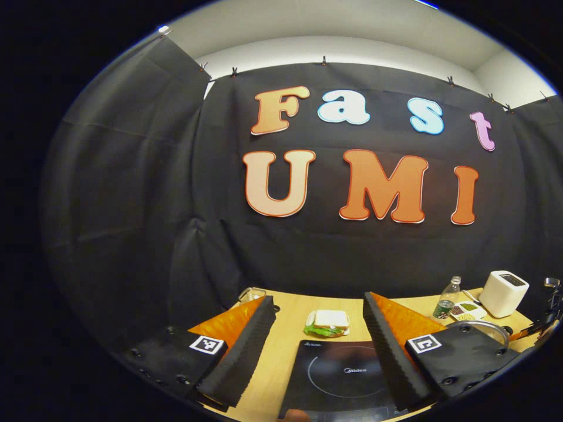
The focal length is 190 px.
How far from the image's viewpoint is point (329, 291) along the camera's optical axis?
767 millimetres

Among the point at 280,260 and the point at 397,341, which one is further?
the point at 280,260

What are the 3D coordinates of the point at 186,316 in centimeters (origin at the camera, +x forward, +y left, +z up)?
(66.2, 46.7, -53.6)

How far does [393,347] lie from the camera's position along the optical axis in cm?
5.5

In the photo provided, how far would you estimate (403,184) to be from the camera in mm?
648

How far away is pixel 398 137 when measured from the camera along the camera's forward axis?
25.81 inches

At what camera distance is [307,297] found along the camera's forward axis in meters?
0.728

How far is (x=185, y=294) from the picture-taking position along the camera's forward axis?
0.706 m

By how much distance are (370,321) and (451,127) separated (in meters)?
1.064

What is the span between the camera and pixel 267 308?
0.415 ft

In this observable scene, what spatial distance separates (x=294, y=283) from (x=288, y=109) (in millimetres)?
977

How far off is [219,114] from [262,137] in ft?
1.273

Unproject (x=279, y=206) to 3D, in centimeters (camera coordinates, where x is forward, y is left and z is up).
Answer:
(83.1, 1.1, 2.4)

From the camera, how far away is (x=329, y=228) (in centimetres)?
75.8

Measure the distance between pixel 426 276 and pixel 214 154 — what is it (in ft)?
4.225

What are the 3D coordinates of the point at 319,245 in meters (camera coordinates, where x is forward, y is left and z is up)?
(0.773, -0.160, -0.168)

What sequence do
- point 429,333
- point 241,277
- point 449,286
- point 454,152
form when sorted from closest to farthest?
point 429,333 → point 449,286 → point 454,152 → point 241,277

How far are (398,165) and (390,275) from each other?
0.549 m

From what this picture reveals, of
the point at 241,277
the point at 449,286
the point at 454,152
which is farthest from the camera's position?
the point at 241,277

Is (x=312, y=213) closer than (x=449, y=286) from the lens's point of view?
No

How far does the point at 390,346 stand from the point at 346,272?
0.752m

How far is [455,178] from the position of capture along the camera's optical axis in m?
0.558
